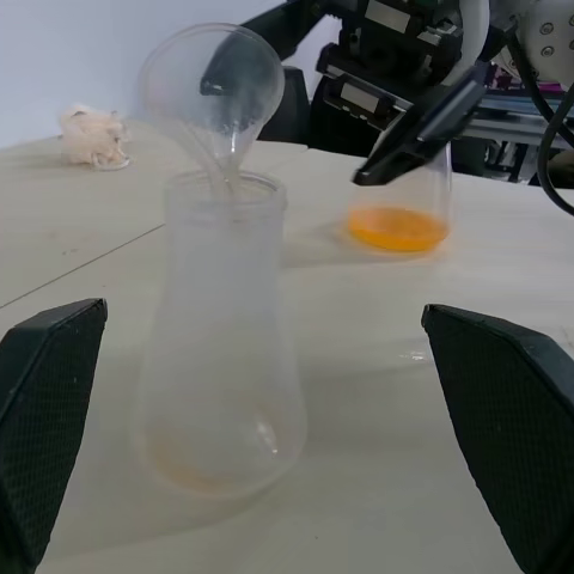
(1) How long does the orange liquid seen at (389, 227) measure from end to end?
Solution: 9.2 centimetres
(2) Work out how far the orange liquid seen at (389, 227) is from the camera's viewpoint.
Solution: 43.3 centimetres
